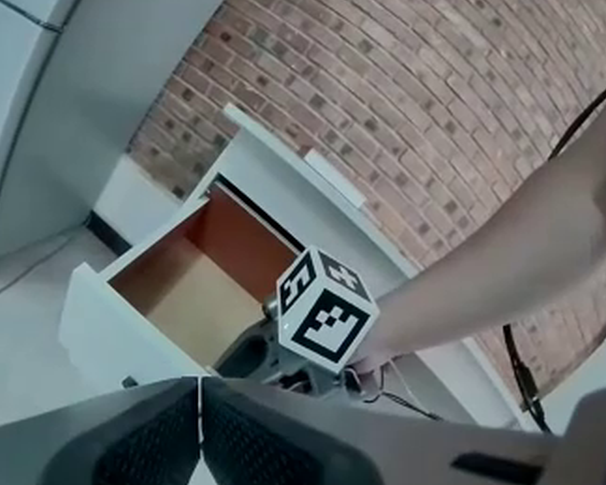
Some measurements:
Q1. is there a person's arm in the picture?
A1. yes, there is

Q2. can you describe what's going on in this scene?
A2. a tilted view shows a white piece of furniture with its drawer pulled open, in front of a brick-patterned wall. someone's bare arm reaches in from the right, holding a device with a white cube covered in black and white square markers. dark gripper fingers show along the bottom edge.

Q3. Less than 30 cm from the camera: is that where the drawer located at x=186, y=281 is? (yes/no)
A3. No.

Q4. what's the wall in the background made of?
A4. brick, or a brick pattern

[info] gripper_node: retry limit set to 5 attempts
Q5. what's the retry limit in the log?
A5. the retry limit is 5 attempts.

